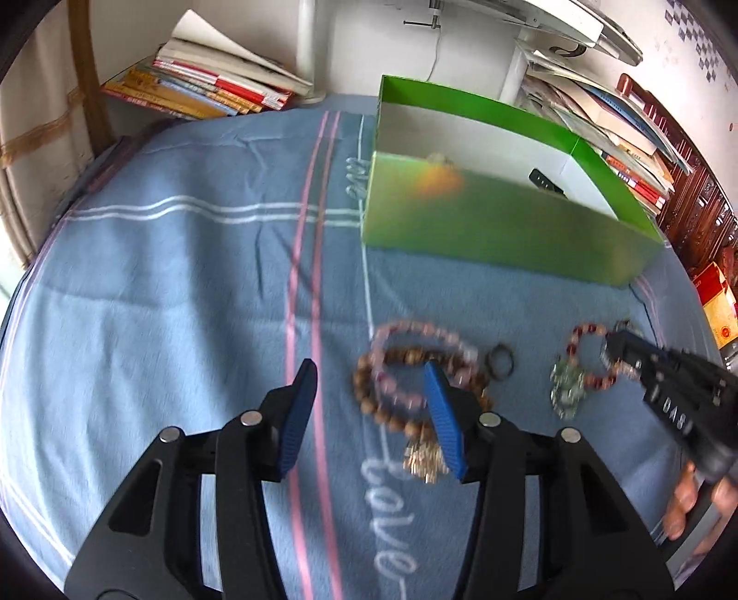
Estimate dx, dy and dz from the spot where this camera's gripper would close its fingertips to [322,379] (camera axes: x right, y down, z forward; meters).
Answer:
(-0.024, 0.010, 0.010)

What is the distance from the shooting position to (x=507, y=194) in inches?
5.65

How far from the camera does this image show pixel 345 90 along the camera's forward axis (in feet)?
1.38

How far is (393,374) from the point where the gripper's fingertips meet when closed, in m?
0.02

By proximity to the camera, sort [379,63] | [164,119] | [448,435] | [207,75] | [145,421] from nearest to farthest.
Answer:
[448,435] < [145,421] < [207,75] < [164,119] < [379,63]

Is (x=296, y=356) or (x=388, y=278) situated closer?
(x=296, y=356)

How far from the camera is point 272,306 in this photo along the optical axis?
161 mm

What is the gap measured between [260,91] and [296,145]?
0.13m

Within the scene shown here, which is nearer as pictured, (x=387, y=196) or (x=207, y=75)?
(x=387, y=196)

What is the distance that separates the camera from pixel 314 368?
115 millimetres

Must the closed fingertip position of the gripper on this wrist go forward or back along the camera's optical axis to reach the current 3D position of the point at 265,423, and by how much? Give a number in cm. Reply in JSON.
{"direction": "back", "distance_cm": 5.6}

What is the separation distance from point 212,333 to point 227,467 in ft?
0.35

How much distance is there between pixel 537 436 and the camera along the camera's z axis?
70 mm

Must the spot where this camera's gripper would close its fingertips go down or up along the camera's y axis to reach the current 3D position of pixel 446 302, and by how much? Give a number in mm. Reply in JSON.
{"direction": "up", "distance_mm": 29}

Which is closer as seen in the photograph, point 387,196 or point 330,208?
point 387,196

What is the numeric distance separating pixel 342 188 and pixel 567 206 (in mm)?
176

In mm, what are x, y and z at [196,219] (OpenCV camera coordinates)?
(-135, -58, 188)

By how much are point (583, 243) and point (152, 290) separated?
1.024 ft

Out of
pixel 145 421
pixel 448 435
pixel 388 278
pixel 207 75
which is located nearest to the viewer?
pixel 448 435

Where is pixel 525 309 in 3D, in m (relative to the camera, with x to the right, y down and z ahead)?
(0.111, 0.011, 0.180)

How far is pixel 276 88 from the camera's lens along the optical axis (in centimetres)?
29.4

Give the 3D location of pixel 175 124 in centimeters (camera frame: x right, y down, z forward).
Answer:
(-28.9, -25.3, 29.6)

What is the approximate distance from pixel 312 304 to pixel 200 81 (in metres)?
0.35

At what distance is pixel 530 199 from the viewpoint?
0.469 ft

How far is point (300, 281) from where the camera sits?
173 millimetres

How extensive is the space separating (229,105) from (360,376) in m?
0.38

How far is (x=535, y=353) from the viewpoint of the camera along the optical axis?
0.16 metres
